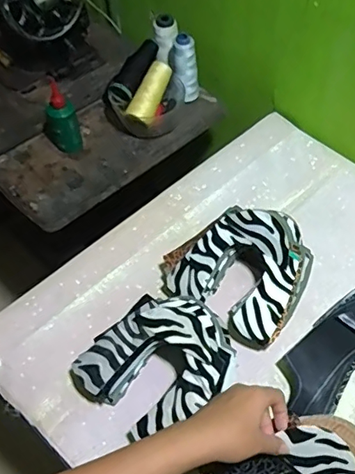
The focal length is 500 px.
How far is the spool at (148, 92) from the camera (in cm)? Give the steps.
Edges: (165, 63), (137, 120)
Physical span ≈ 10.6 cm
Span in the image = sqrt((165 - 137)^2 + (120 - 63)^2) = 64 px
Distance from the camera = focal length * physical span / span in the image = 500 * 10.6 / 64 = 82.8 cm
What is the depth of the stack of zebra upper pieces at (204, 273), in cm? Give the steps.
Edges: (164, 255), (280, 332)
Physical span ≈ 18.3 cm
Span in the image = sqrt((280 - 164)^2 + (332 - 255)^2) = 139 px
Distance from the camera = focal length * physical span / span in the image = 500 * 18.3 / 139 = 65.8 cm
